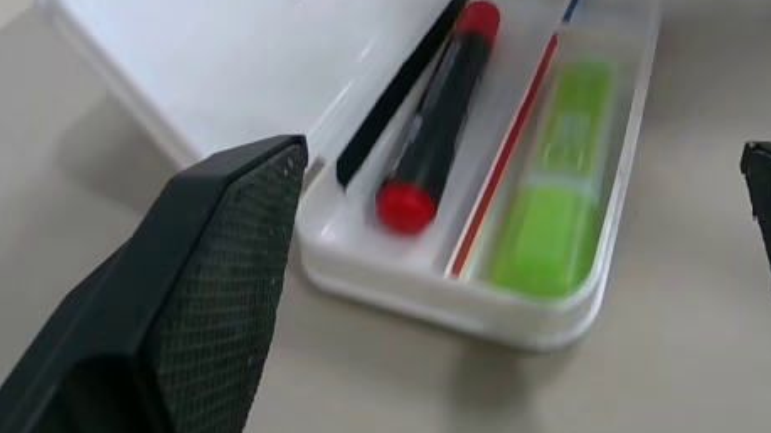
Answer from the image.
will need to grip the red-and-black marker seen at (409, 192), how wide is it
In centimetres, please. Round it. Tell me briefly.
About 2 centimetres across.
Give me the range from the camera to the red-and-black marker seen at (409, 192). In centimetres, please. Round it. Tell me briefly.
21 centimetres or so.
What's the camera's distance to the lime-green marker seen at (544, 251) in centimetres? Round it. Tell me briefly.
Depth: 19 centimetres.
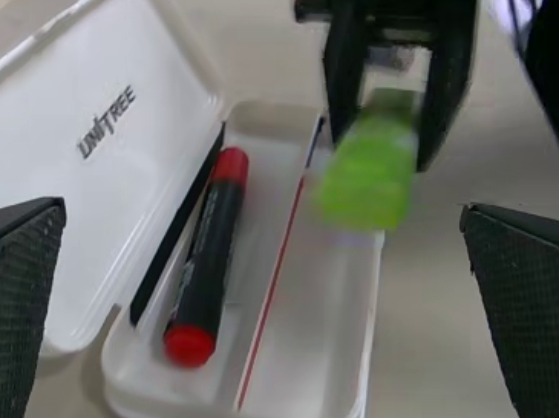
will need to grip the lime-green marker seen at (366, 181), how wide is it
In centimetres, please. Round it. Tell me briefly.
About 3 centimetres across.
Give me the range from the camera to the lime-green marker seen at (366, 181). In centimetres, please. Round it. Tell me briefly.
21 centimetres or so.
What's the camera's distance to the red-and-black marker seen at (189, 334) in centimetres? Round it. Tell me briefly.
Depth: 21 centimetres.
